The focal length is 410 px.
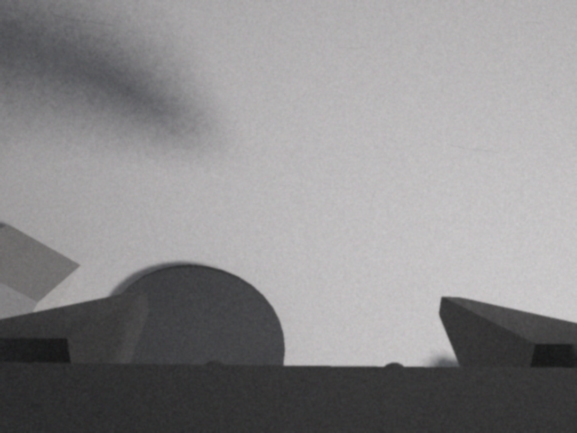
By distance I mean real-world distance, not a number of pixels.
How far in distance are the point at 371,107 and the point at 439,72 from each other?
34 mm

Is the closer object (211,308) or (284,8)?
(284,8)

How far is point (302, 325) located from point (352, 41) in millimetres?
145

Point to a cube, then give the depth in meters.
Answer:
[31, 274], 0.186 meters

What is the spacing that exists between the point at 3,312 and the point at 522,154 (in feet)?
0.809

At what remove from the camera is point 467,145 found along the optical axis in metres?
0.198

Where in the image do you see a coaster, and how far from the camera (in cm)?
(206, 319), 21.9 cm

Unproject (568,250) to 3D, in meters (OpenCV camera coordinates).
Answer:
(0.146, 0.018, 0.215)

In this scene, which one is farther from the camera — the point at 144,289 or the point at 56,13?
the point at 144,289

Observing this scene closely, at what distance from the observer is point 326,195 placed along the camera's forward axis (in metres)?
0.204

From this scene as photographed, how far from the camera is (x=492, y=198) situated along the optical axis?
206 mm

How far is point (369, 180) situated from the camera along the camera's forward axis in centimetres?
20.3

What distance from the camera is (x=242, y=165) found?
0.199m

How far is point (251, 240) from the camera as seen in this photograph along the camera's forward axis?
21.1 cm

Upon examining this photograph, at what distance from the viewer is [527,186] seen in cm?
20.5

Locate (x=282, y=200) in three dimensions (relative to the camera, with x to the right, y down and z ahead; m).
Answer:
(-0.003, -0.008, 0.205)

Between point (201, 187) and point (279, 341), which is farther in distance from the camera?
point (279, 341)

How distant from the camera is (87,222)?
206mm

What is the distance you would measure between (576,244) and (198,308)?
19.9 cm
